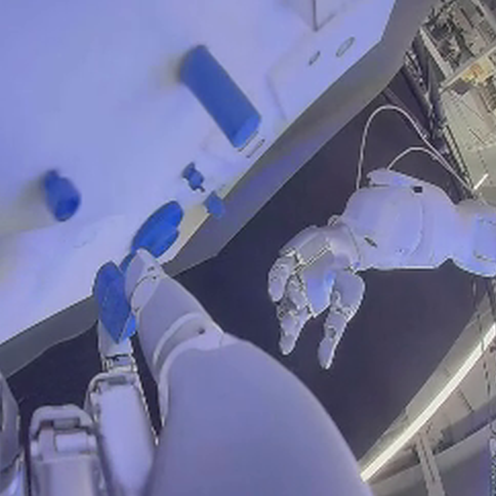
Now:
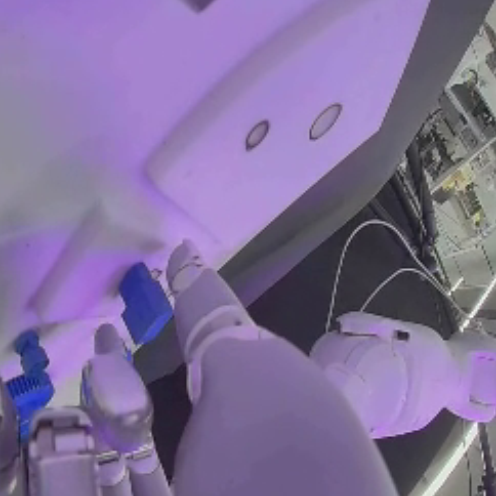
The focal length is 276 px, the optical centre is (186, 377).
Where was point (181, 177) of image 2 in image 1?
[277, 81]
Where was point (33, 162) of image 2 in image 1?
[233, 69]
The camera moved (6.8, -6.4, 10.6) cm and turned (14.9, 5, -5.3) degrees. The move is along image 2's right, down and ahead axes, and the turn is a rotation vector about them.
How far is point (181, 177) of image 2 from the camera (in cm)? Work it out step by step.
In image 1: (277, 81)
Lens distortion: too large to triangulate
Depth by eye ≈ 9.3 cm
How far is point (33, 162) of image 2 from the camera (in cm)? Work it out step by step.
In image 1: (233, 69)
Lens distortion: too large to triangulate
Depth by eye ≈ 5.8 cm
